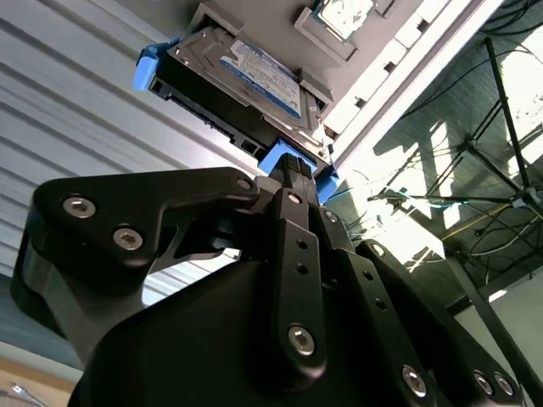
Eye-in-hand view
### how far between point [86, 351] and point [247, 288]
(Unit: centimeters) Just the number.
3.5

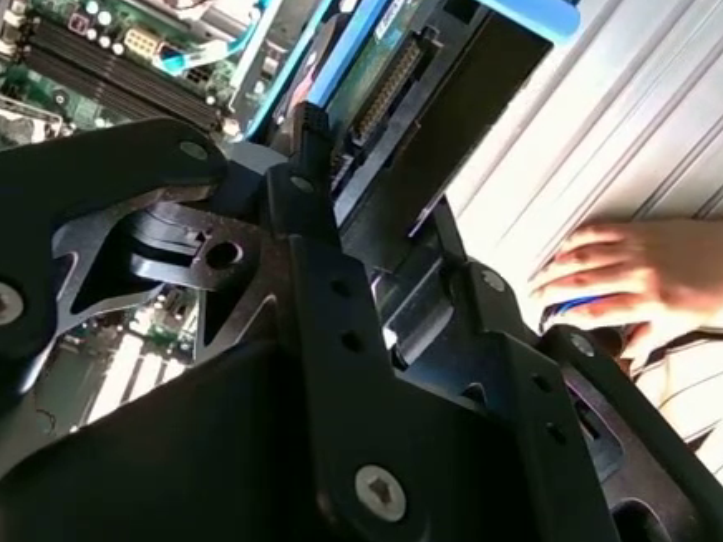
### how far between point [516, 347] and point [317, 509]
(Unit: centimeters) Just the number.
5.1

